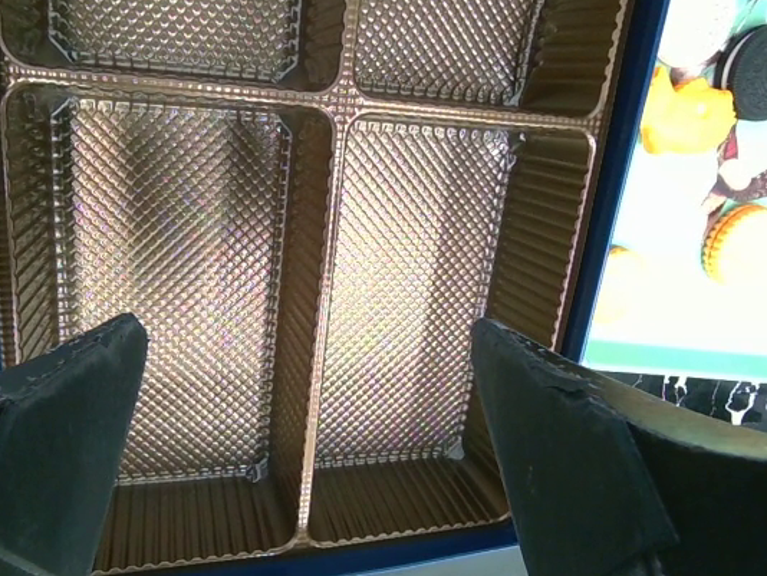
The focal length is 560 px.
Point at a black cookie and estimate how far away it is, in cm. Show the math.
Location: (744, 72)
Endpoints: (746, 35), (746, 119)
Size in the image = 119 − 35 = 84 px
True size ≈ 4.0 cm
Depth = focal length × true size / size in the image = 560 × 4.0 / 84 = 26.7 cm
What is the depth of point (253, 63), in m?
0.212
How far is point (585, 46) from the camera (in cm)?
20.8
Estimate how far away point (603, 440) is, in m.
0.083
